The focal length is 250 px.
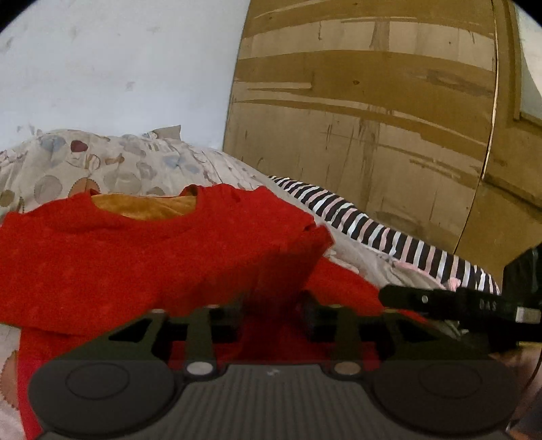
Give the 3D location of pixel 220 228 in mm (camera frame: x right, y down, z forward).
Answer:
(-71, -8, 327)

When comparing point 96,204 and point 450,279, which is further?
point 450,279

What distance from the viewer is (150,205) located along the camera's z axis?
314 mm

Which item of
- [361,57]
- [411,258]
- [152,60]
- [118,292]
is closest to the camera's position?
[118,292]

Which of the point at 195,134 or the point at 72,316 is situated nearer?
the point at 72,316

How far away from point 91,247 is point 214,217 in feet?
0.585

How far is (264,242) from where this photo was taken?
0.313 meters

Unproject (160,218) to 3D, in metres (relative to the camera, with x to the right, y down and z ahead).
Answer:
(-0.149, -0.022, 0.307)

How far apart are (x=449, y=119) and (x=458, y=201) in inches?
10.03

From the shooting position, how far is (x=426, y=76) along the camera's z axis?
57.2cm

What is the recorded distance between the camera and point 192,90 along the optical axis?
1.187 m

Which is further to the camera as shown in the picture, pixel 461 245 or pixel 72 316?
pixel 461 245

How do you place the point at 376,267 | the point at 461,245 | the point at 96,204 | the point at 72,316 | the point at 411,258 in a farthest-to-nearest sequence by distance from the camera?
the point at 461,245, the point at 411,258, the point at 376,267, the point at 96,204, the point at 72,316

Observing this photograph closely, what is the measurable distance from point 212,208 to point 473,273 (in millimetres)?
500

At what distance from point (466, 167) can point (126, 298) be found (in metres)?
0.831

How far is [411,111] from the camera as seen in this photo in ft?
2.131

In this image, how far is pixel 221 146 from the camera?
1.465 m

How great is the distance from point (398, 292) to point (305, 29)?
46.95 inches

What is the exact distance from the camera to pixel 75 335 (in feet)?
0.438

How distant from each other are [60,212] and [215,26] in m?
1.442

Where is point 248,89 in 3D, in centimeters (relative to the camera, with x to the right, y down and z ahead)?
(-14.3, -79.8, 121.4)

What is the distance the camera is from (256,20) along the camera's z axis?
3.462 ft

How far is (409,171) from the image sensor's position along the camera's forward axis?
0.707m
